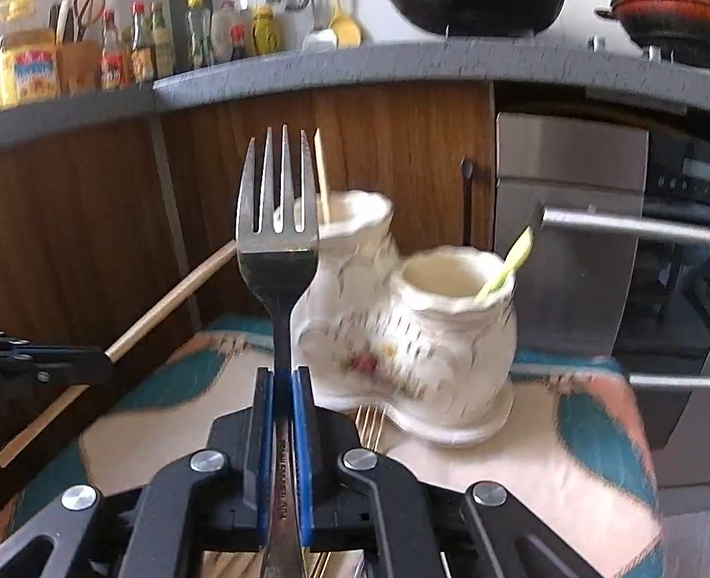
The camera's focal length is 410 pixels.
Measured from the camera, the spot at <177, 39> is 0.845 m away.
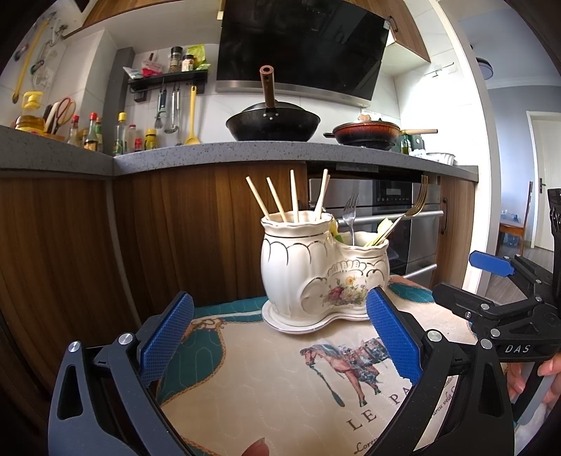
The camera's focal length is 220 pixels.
Measured from the camera, the spot at <357, 288> is 0.245 m away.
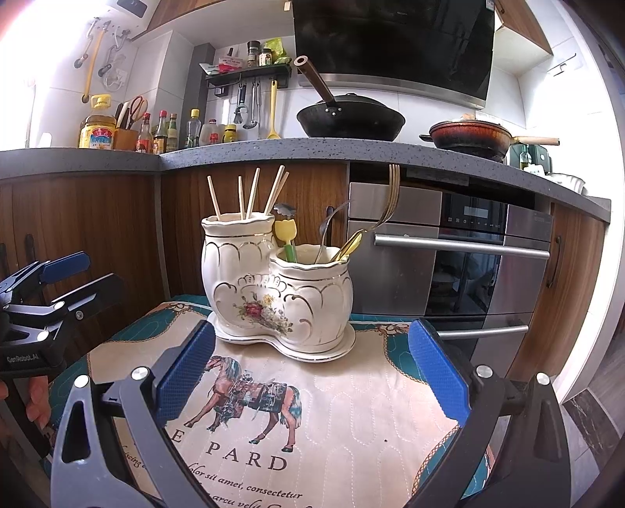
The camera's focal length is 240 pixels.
Measured from the camera, the spot at <261, 407> is 0.181 m away.
